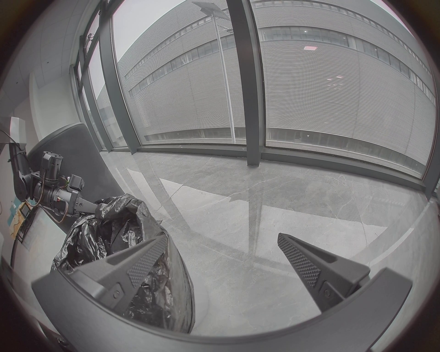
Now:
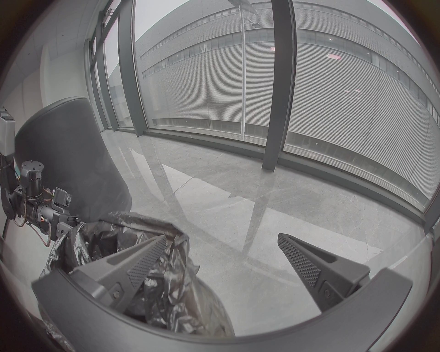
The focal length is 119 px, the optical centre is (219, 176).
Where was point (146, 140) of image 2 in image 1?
[140, 156]
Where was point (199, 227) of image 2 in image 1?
[193, 223]
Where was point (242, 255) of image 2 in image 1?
[233, 242]
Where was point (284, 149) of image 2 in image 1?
[267, 144]
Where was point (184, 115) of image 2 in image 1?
[173, 128]
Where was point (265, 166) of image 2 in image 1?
[250, 162]
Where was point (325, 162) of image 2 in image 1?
[307, 149]
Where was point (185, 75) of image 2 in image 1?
[168, 91]
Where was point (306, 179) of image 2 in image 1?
[290, 168]
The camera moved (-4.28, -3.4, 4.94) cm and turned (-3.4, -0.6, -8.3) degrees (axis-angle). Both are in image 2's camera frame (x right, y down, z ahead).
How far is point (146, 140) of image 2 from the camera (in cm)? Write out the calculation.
Same point in image 1: (140, 156)
Lens distortion: too large to triangulate
Depth by eye ≈ 107.0 cm
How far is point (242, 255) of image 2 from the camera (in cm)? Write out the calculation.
Same point in image 1: (233, 242)
Lens distortion: too large to triangulate
Depth by eye ≈ 27.3 cm
